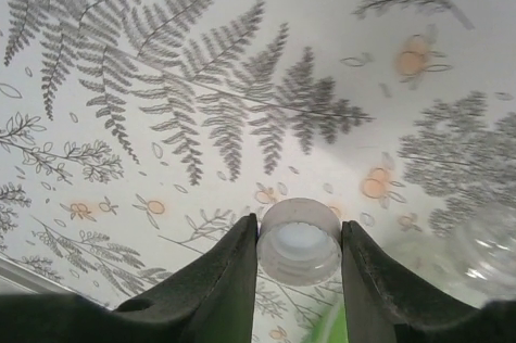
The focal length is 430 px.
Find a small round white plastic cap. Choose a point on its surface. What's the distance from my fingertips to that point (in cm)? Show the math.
Where the fingertips would meet: at (300, 227), depth: about 14.9 cm
Small round white plastic cap: at (299, 252), depth: about 14.6 cm
Ahead = object depth - fingertip depth = 14.6 - 14.9 = -0.3 cm
Right of the fingertips: about 0.0 cm
Down from the fingertips: about 0.8 cm
Total distance = sqrt(ahead^2 + right^2 + down^2) = sqrt((-0.3)^2 + 0.0^2 + 0.8^2) = 0.9 cm
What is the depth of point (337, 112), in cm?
18.2
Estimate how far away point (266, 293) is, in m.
0.241
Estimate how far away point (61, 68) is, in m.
0.184
